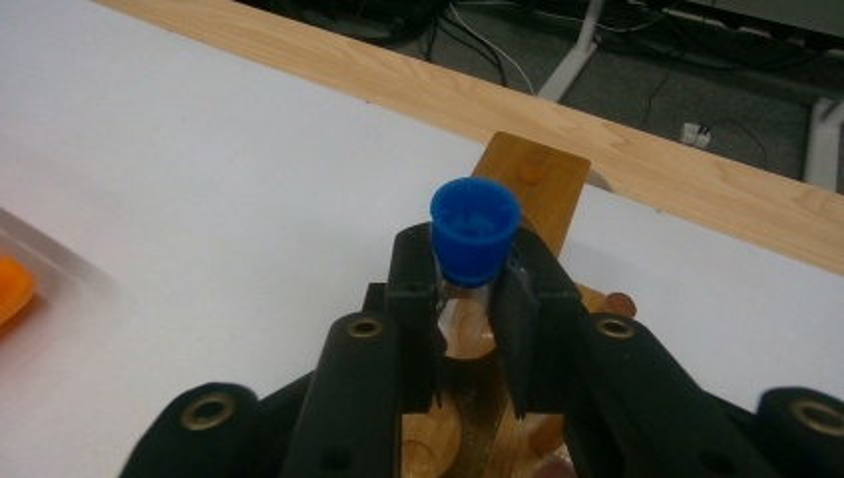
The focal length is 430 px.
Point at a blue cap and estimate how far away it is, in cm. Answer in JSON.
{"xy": [476, 214], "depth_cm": 7.3}
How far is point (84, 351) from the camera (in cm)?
19.1
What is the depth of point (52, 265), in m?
0.218
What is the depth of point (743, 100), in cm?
138.5
